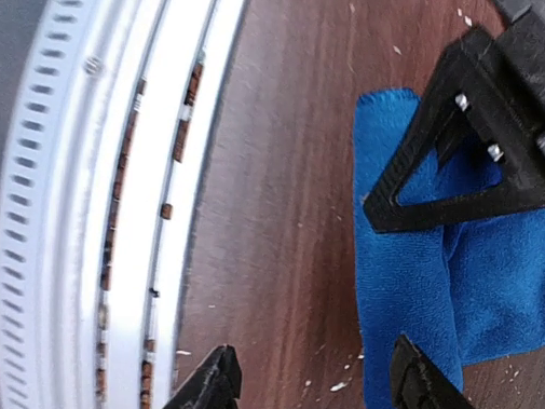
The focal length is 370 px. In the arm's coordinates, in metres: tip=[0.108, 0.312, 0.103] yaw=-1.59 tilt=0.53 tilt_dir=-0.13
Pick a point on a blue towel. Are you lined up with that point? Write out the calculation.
Blue towel: at (476, 291)
Spot straight below the gripper: (305, 297)
Offset right in the picture ≈ 0.084 m
Offset up in the picture ≈ 0.000 m
Picture right, in the arm's axes = (cos(yaw), sin(yaw)) = (cos(-1.59), sin(-1.59)) = (-0.019, -1.000)
Picture up, in the arm's axes = (-sin(yaw), cos(yaw)) = (1.000, -0.019)
Move = offset right × picture right + offset up × picture up = 0.084 × (-0.019, -1.000) + 0.000 × (1.000, -0.019) = (-0.002, -0.084) m
Target = tip + move = (0.108, 0.312) + (-0.002, -0.084) = (0.106, 0.228) m
Distance to move = √((-0.002)² + (-0.084)²) = 0.084 m
Lined up (within 0.02 m)? 0.084 ≥ 0.02, so no
